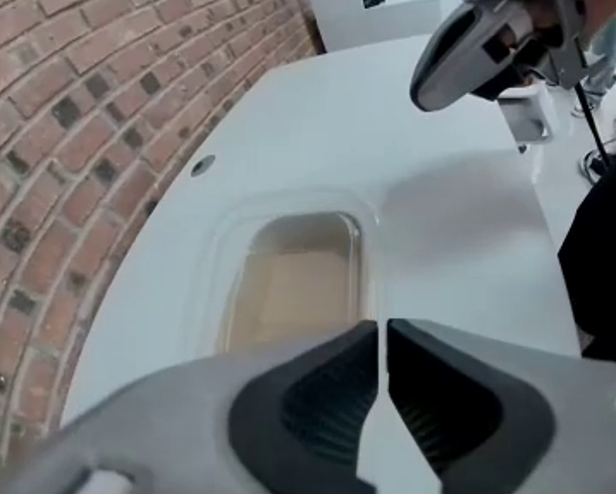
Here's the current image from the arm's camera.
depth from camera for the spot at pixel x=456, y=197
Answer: 23 cm
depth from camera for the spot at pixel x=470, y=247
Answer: 20 cm
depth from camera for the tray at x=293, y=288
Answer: 26 cm
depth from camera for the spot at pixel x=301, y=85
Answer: 55 cm
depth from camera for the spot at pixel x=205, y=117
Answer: 59 cm
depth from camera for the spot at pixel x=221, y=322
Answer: 28 cm
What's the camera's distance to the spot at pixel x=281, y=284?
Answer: 27 cm
